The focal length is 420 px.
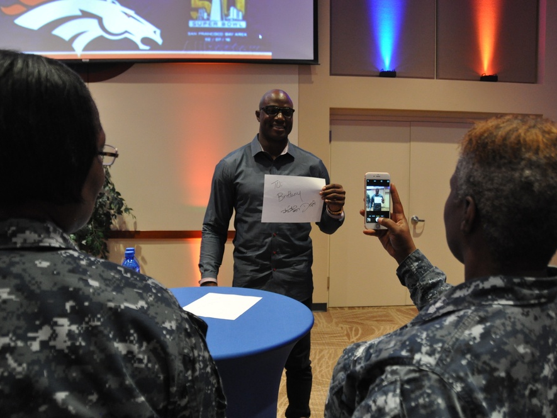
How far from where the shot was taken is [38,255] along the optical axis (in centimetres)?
56

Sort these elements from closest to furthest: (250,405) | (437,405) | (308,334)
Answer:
(437,405) → (250,405) → (308,334)

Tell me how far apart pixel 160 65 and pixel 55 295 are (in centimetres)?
381

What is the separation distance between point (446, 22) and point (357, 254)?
2.56m

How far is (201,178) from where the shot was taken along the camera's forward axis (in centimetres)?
406

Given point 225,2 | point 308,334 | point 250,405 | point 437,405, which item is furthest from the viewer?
point 225,2

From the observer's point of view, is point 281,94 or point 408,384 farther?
point 281,94

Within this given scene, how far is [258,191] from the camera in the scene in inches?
80.8

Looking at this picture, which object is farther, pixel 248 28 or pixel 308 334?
pixel 248 28

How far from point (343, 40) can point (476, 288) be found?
403 centimetres

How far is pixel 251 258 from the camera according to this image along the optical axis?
2044 millimetres

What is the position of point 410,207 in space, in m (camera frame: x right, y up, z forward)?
(1.43, 0.02, 4.51)

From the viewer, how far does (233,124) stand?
4042 mm

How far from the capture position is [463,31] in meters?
4.29

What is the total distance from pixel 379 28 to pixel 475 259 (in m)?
4.10

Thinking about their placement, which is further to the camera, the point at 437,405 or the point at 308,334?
the point at 308,334

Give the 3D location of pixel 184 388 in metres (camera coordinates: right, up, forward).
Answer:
(-0.14, -0.27, 0.62)

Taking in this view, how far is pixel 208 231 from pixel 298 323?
35.8 inches

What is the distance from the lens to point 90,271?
1.90 feet

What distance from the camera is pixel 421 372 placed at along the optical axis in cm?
55

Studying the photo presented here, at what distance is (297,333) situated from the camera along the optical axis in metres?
1.23

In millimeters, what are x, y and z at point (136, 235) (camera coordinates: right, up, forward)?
(-1374, -253, 4049)

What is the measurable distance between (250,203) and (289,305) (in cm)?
71
